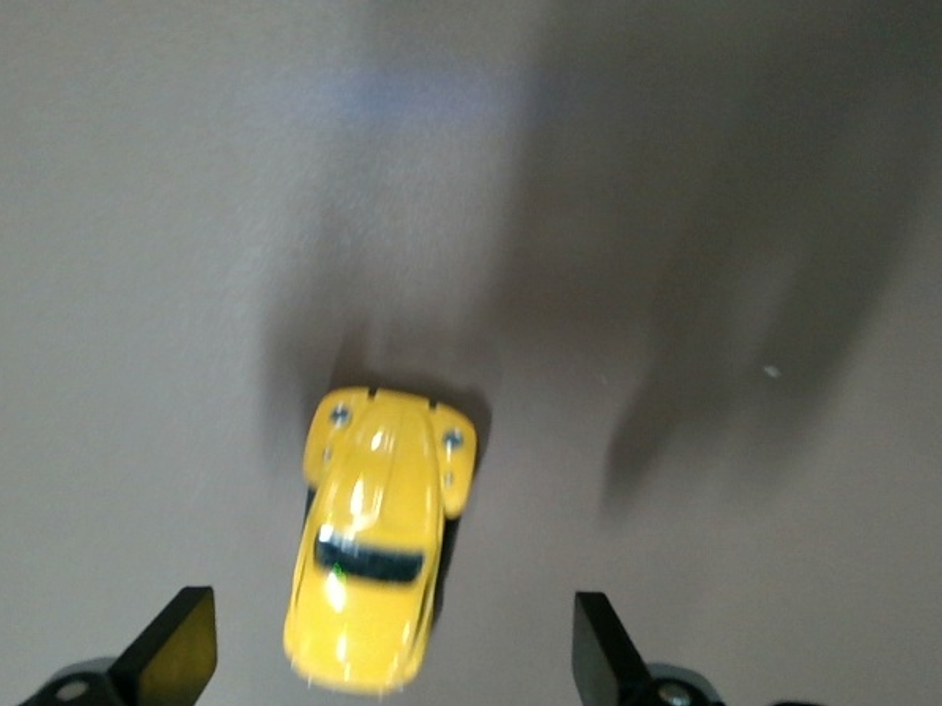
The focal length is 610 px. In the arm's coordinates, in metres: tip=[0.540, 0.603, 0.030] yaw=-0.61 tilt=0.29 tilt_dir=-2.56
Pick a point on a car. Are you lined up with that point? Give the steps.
Car: pixel (370, 537)
Spot straight below the gripper: (399, 603)
Offset right in the image ≈ -0.007 m
Offset up in the image ≈ 0.020 m
Image right, in the arm's axes = (cos(yaw), sin(yaw)) = (cos(-0.61), sin(-0.61)) = (0.820, -0.573)
Image up, in the arm's axes = (-sin(yaw), cos(yaw)) = (0.573, 0.820)
Move = offset right * image right + offset up * image up = -0.007 * (0.820, -0.573) + 0.020 * (0.573, 0.820) = (0.006, 0.020) m
New position = tip + move = (0.540, 0.603) + (0.006, 0.020) = (0.546, 0.623) m
Distance to move = sqrt(0.006^2 + 0.020^2) = 0.021 m
Lined up (within 0.02 m)? 0.021 >= 0.02, so no
